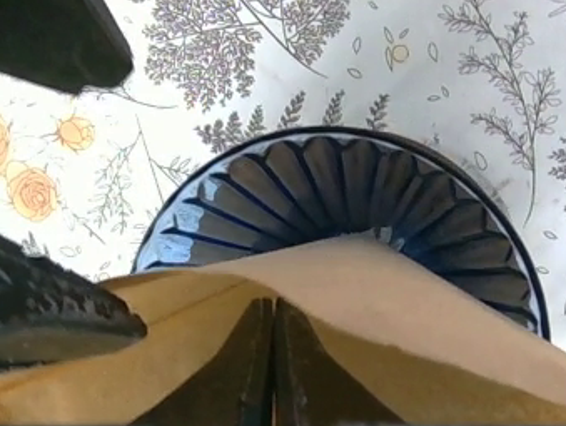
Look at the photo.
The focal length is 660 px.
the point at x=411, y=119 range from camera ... 0.29 m
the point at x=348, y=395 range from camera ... 0.09 m
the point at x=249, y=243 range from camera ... 0.16 m
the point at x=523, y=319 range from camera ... 0.14 m
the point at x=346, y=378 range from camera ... 0.09 m
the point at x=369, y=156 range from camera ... 0.14 m
